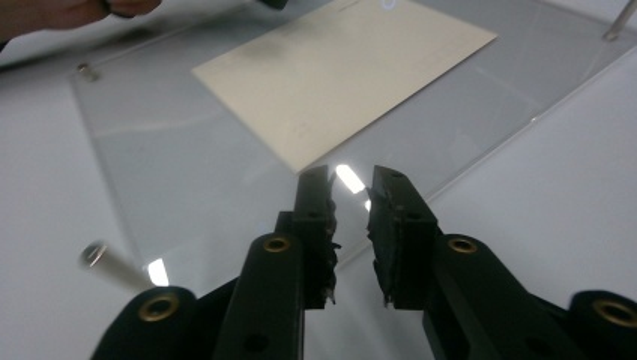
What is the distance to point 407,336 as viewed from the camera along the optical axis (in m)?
0.12

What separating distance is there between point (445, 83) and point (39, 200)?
10.01 inches

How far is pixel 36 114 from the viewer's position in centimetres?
23.3

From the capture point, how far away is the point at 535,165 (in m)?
0.17

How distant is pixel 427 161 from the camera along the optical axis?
17.6cm

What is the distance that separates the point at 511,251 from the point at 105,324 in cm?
17.8

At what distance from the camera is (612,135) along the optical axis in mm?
175

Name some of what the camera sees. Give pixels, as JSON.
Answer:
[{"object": "short metal pin", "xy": [104, 263]}]

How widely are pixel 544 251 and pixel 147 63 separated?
29.0 centimetres

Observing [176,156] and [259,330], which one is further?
[176,156]

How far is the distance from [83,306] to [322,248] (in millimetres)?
133

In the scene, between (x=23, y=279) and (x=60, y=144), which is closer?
(x=23, y=279)

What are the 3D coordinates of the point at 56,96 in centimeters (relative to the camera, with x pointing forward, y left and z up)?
(24.4, 19.7, 6.3)

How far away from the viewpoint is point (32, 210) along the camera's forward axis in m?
0.18

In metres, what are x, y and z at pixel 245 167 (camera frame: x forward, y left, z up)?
(0.184, 0.041, 0.007)

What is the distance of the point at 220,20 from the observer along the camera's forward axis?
0.29 meters

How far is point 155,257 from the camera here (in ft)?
0.51

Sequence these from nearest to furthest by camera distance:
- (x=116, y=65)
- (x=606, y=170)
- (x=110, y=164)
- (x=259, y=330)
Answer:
1. (x=259, y=330)
2. (x=606, y=170)
3. (x=110, y=164)
4. (x=116, y=65)
